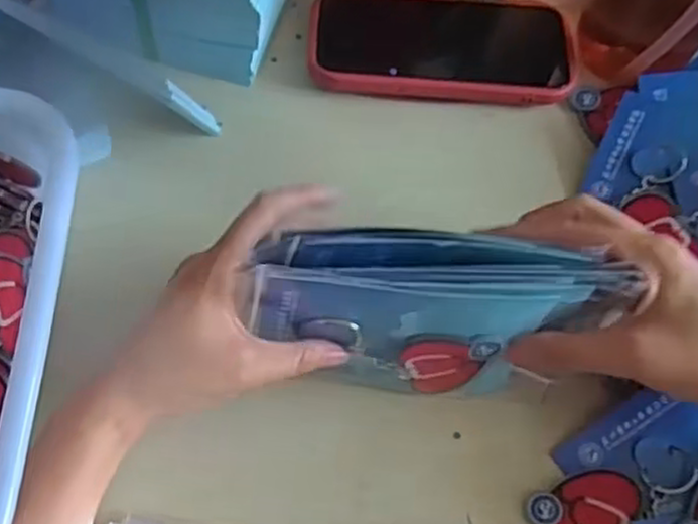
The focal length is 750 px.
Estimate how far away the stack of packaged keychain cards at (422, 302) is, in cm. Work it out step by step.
Endpoints: (249, 271), (640, 297)
Physical size: about 19.3 cm
Size in pixels = sqrt((640 - 249)^2 + (297 - 271)^2) = 392 px
Distance from the camera = focal length * physical size / size in pixels = 750 * 19.3 / 392 = 36.9 cm
